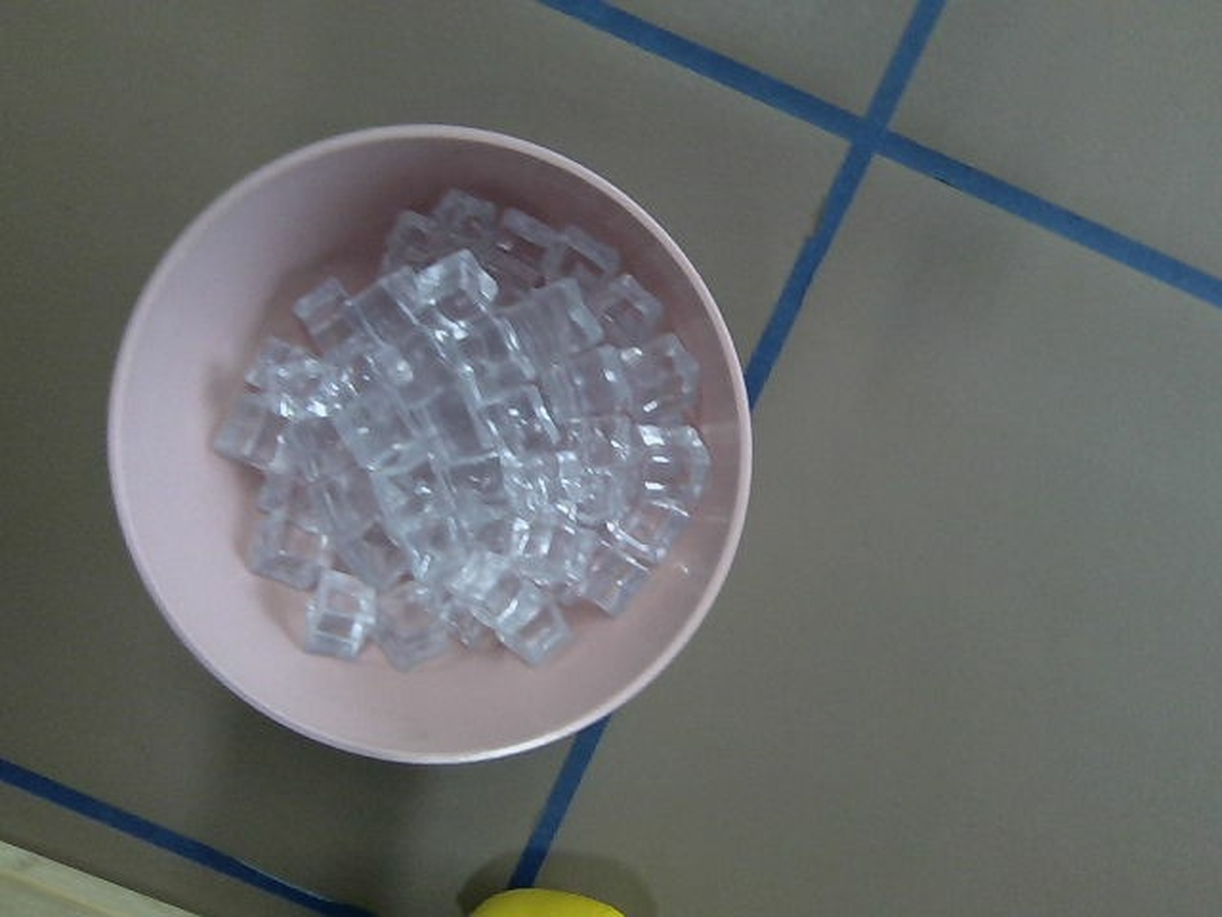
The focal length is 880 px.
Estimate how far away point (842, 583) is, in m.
0.378
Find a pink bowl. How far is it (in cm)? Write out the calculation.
Pixel: (312, 218)
Edge pixels: (109, 444), (749, 444)
Size in pixels = 749 - 109 = 640 px
Real size: about 20.2 cm
Distance = focal length * real size / size in pixels = 880 * 20.2 / 640 = 27.8 cm
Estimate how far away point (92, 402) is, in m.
0.374
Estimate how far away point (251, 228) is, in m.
0.284
